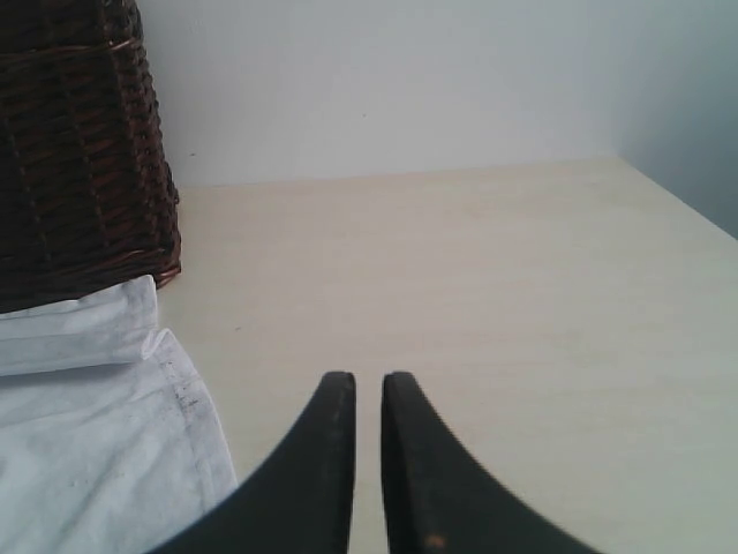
Query: What's the distance from my viewpoint to pixel (468, 202)? Answer in a sentence.
Result: I'd estimate 66.0 centimetres.
Query: Nearer to camera: pixel (617, 358), or pixel (370, 49)? Answer in a sentence.
Result: Pixel (617, 358) is the nearer one.
Query: Can you tell me which is farther away, pixel (165, 426) or pixel (278, 53)? Answer in a sentence.
Result: Pixel (278, 53), it's more distant.
Query: Judging by depth only, is pixel (204, 443) nearer to the viewer than pixel (646, 148)? Return a boolean.
Result: true
Query: How far off is pixel (646, 148) from pixel (370, 49)? Tell me briefly.
Result: Estimated: 38.9 centimetres.
Query: how far is it pixel (278, 53) to pixel (165, 426)
Tell me briefly.
Result: Around 42.9 centimetres.
